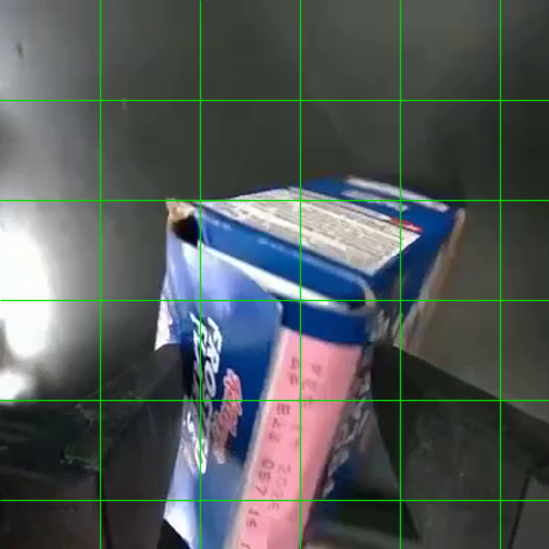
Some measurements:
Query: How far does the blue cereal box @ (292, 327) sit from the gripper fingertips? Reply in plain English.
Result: The blue cereal box @ (292, 327) lies roughly 1.1 inches from the fingertips.
